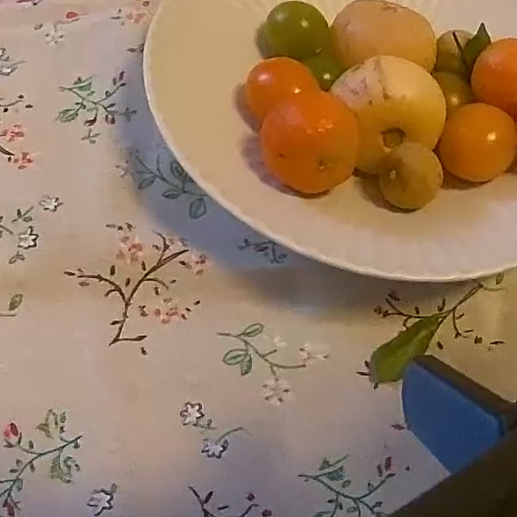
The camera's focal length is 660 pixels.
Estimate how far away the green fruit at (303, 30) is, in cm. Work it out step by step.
True size ≈ 3.1 cm
Edge pixels: (262, 30), (328, 30)
Size in the image = 328 - 262 = 66 px
Distance from the camera = focal length * true size / size in the image = 660 * 3.1 / 66 = 31.0 cm
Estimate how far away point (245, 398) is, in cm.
23.5
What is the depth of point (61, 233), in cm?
26.3
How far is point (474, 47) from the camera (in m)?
0.273
